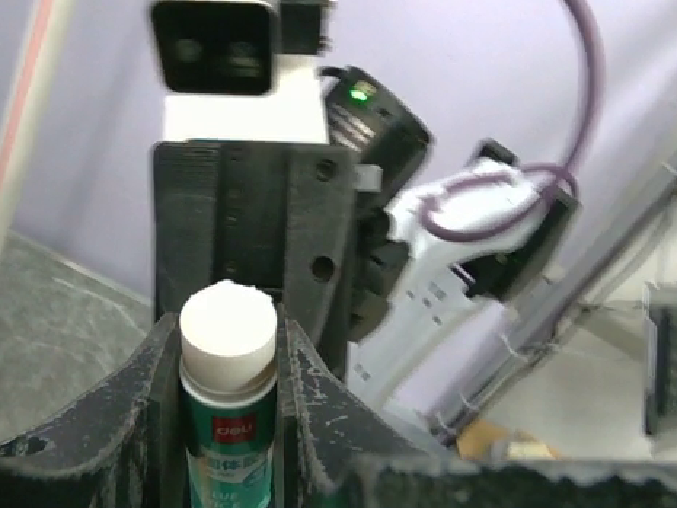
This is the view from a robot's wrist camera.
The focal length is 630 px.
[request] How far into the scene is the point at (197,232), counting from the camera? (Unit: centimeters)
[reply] ~19.8 cm
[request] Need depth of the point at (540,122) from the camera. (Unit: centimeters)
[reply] ~82.3 cm
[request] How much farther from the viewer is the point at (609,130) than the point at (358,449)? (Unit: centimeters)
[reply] ~75.3 cm
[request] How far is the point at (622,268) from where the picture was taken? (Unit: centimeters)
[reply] ~85.8 cm
